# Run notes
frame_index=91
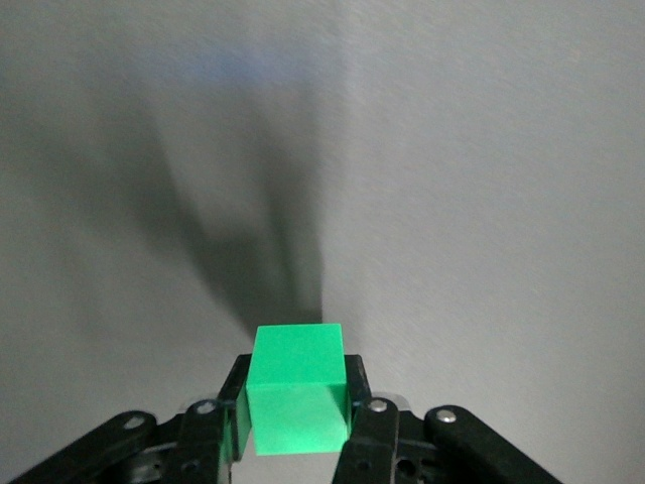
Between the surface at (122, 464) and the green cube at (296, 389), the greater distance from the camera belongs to the green cube at (296, 389).
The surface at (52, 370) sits 18 cm from the camera.
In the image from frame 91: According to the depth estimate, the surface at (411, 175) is 16 cm from the camera.
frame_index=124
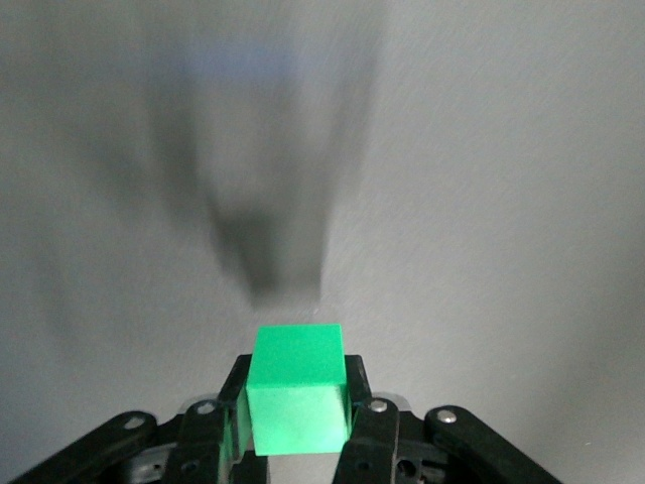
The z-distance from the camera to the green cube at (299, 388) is 13 cm.
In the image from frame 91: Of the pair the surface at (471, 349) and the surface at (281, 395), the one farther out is the surface at (471, 349).
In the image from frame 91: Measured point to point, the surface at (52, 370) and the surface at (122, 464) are 11 cm apart.
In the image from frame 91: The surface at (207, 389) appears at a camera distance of 19 cm.
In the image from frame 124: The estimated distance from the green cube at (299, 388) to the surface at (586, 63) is 17 cm.
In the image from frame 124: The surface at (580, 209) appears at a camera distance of 19 cm.
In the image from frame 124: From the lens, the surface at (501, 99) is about 16 cm away.
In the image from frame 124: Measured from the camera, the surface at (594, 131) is 17 cm away.
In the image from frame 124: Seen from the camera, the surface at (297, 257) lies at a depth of 18 cm.
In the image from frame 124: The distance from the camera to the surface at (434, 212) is 18 cm.
